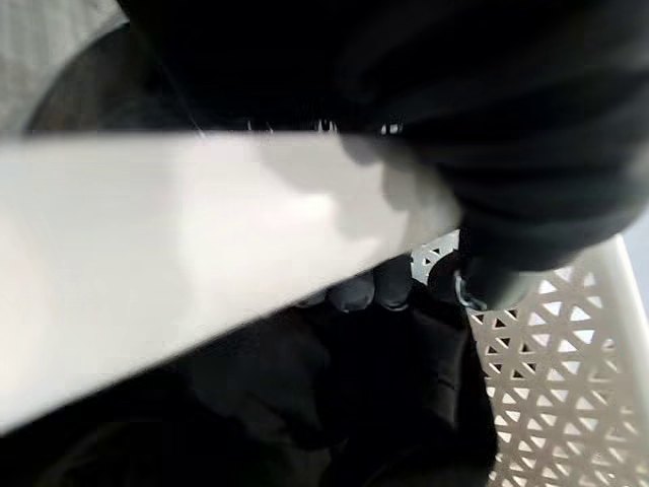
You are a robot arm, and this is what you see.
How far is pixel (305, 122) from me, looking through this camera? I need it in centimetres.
6.8
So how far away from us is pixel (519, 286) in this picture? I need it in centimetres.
9.0
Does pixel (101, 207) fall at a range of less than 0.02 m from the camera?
No.
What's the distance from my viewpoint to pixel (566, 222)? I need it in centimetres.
6.6
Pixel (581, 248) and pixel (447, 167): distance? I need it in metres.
0.035
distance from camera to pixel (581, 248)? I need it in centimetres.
7.2
